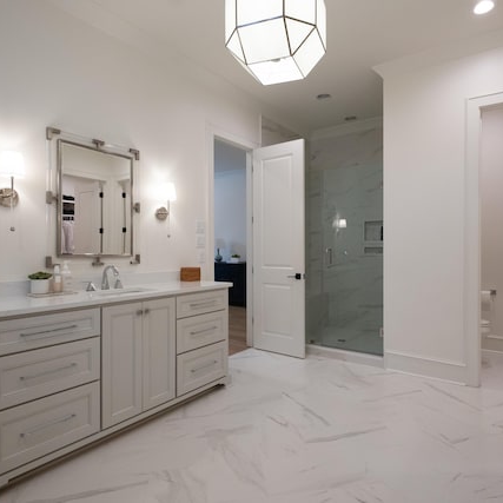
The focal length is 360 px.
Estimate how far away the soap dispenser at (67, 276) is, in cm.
233.6
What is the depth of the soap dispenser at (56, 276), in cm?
223.8
